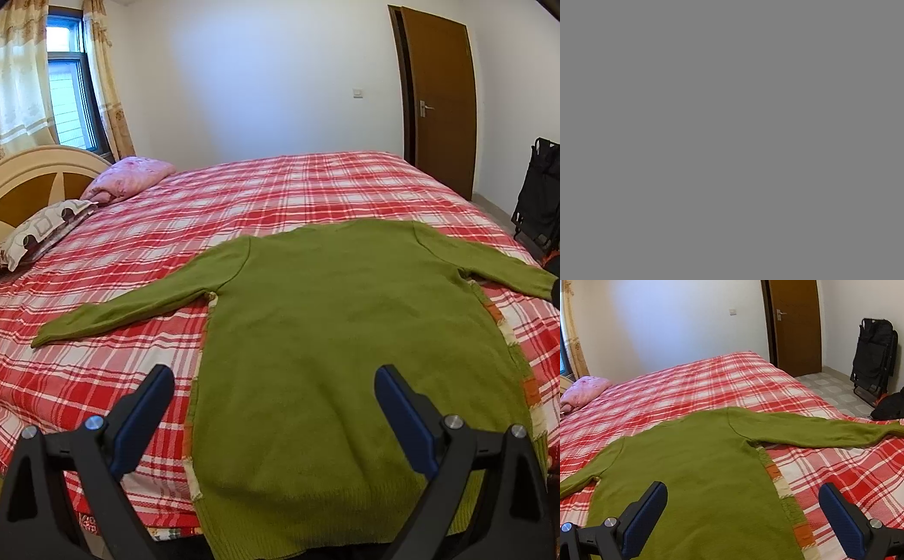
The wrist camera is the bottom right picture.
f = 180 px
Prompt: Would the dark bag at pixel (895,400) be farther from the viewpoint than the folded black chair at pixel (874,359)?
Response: no

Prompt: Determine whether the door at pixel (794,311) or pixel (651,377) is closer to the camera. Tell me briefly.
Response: Looks like pixel (651,377).

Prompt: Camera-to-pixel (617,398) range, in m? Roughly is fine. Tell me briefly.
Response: Estimated at 1.0 meters.

